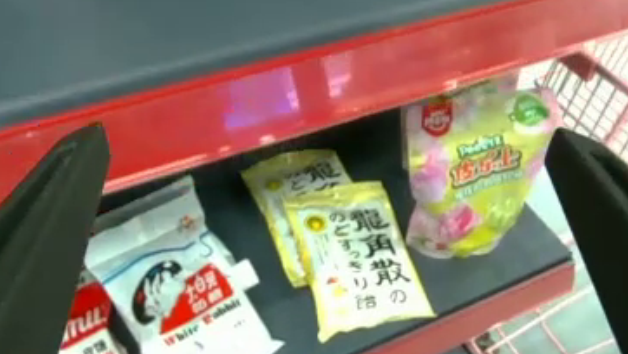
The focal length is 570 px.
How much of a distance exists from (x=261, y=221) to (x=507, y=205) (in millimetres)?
290

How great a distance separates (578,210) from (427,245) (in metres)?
0.567

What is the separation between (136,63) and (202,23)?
0.042m

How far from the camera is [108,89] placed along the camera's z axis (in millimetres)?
246

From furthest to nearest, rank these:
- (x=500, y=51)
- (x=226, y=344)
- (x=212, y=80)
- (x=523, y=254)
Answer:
(x=523, y=254), (x=226, y=344), (x=500, y=51), (x=212, y=80)

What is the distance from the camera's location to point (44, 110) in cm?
23.8

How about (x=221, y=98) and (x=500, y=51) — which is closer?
(x=221, y=98)

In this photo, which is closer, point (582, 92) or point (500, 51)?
point (500, 51)

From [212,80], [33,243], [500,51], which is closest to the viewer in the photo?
[33,243]

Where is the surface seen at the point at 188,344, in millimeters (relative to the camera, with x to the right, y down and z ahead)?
(-126, 168, 564)

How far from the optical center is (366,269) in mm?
641

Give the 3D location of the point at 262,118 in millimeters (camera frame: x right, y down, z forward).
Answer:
(-25, -28, 277)

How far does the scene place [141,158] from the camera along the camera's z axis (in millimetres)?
259

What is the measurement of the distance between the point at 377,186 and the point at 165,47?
489mm

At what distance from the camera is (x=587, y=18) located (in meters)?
0.340

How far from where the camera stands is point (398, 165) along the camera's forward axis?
770mm

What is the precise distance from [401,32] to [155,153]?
137 mm

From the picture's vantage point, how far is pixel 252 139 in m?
0.279

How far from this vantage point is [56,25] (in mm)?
280

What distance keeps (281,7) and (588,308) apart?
3.850 ft

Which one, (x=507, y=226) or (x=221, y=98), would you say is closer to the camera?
(x=221, y=98)

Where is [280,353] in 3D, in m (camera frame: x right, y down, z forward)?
(-0.036, 0.185, 0.595)

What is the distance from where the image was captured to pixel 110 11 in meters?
0.289
